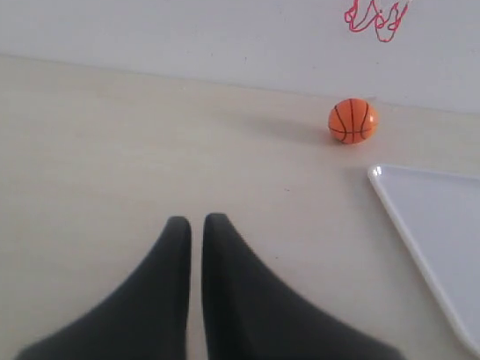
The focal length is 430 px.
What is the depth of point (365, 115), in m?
0.559
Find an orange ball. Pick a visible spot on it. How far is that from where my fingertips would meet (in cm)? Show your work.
Where the fingertips would meet: pixel (203, 265), depth ≈ 12.0 cm
Orange ball: pixel (353, 121), depth ≈ 56.1 cm
Ahead = object depth − fingertip depth = 56.1 − 12.0 = 44.1 cm
Right of the fingertips ≈ 20.1 cm
Down from the fingertips ≈ -6.9 cm
Distance = √(ahead² + right² + down²) = √(44.1² + 20.1² + (-6.9)²) = 49.0 cm
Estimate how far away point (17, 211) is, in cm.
38.9
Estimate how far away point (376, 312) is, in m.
0.355
